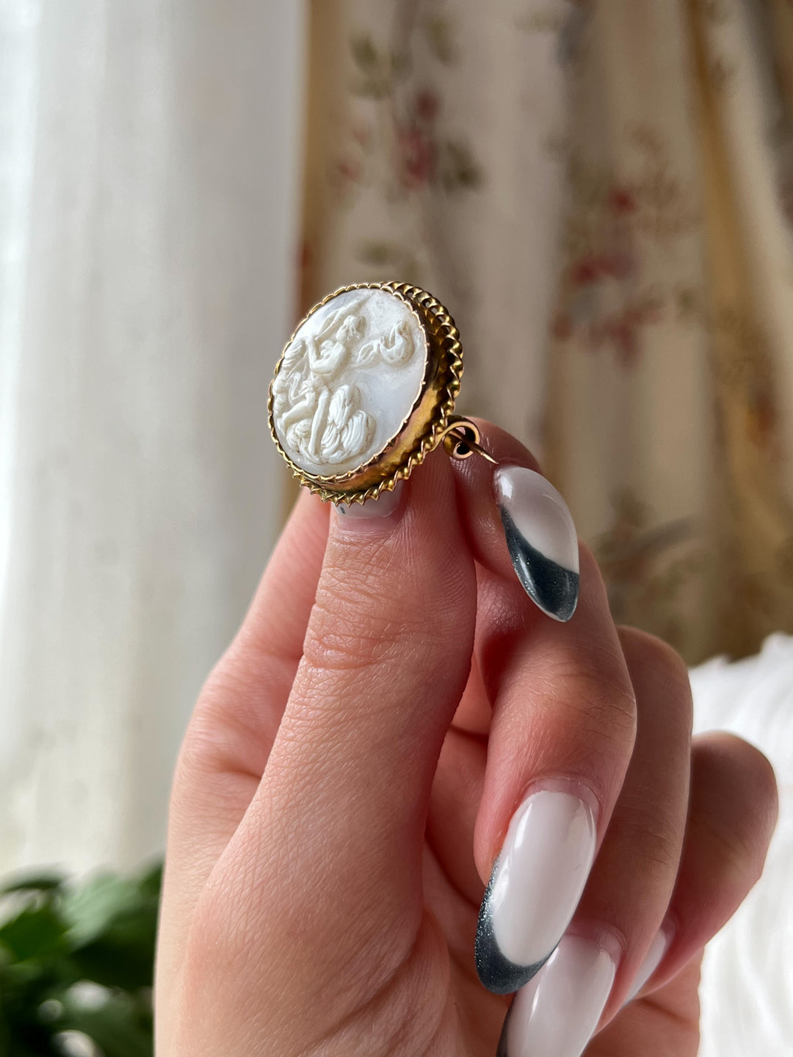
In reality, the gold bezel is 2cm wide.
